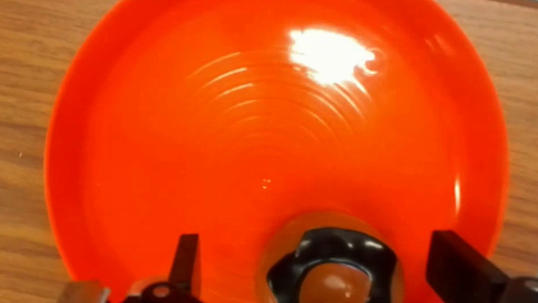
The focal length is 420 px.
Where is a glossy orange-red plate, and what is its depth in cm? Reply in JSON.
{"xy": [256, 109], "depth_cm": 18.3}
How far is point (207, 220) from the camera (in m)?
0.191
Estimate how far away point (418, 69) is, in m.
0.174
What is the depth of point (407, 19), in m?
0.166
